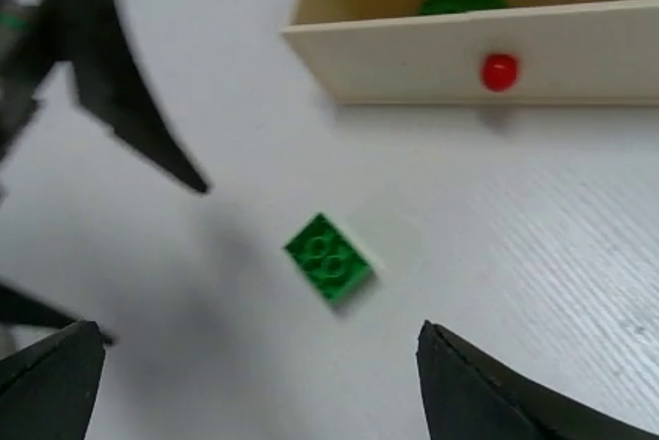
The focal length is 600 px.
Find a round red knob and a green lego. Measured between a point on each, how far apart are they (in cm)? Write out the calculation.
Round red knob: pixel (499, 72), depth ≈ 29.8 cm
Green lego: pixel (331, 262), depth ≈ 34.0 cm
Gap across the image ≈ 12.5 cm
Depth gap = 34.0 − 29.8 = 4.2 cm
Total distance = √(gap across the image² + depth gap²) = √(12.5² + 4.2²) = 13.2 cm
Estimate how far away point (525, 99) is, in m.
0.329
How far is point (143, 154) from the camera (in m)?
0.289
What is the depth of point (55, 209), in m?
0.497
